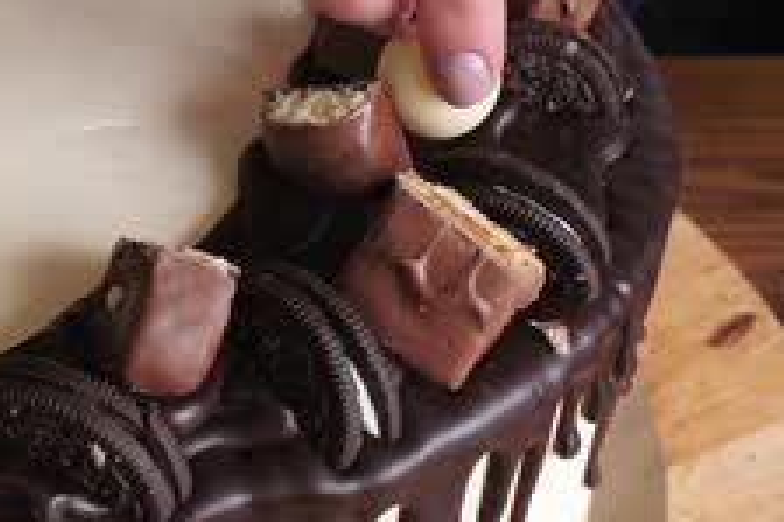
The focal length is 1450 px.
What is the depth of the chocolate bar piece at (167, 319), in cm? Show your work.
Endpoints: (167, 245), (167, 399)
Actual size ≈ 2.7 cm
Size in pixels = 399 − 245 = 154 px
Distance = focal length × actual size / size in pixels = 1450 × 2.7 / 154 = 25.4 cm
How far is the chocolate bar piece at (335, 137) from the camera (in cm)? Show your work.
Endpoints: (259, 137), (405, 137)
Actual size ≈ 2.9 cm
Size in pixels = 405 − 259 = 146 px
Distance = focal length × actual size / size in pixels = 1450 × 2.9 / 146 = 28.8 cm
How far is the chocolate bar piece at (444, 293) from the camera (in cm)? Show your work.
Endpoints: (391, 185), (537, 299)
Actual size ≈ 3.3 cm
Size in pixels = √((537 − 391)² + (299 − 185)²) = 185 px
Distance = focal length × actual size / size in pixels = 1450 × 3.3 / 185 = 25.9 cm
